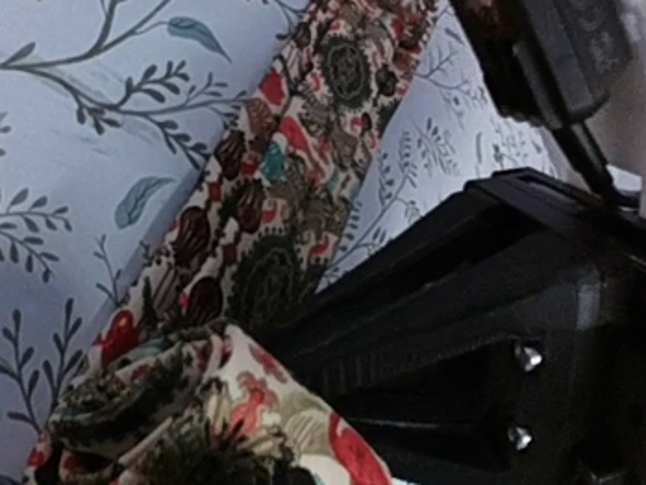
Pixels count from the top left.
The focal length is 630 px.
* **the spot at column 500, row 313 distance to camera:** 12.5 cm
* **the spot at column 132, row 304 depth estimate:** 14.5 cm
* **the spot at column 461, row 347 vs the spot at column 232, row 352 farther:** the spot at column 461, row 347
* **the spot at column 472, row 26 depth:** 13.6 cm
